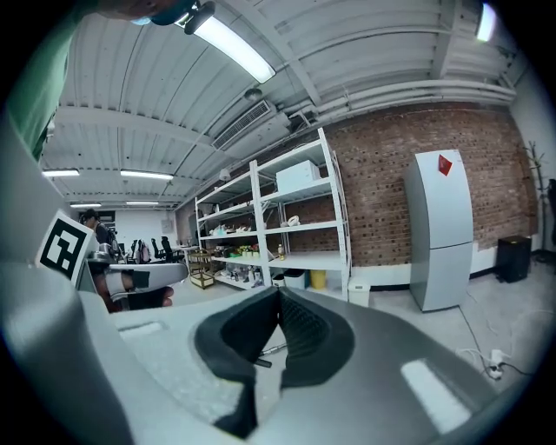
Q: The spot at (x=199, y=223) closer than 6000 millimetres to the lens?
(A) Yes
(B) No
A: (A) Yes
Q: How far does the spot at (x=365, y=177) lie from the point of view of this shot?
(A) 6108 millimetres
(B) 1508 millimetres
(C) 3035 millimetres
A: (B) 1508 millimetres
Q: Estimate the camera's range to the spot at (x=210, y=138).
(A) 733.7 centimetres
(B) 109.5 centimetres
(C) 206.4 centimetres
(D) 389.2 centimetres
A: (C) 206.4 centimetres
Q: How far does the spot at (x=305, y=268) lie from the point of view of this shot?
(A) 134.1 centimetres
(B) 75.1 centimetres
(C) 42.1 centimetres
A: (A) 134.1 centimetres
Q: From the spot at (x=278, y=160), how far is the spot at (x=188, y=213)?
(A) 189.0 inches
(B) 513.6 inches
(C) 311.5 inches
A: (A) 189.0 inches
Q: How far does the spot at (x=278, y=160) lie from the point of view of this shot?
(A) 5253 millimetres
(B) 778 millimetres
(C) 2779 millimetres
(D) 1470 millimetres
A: (D) 1470 millimetres
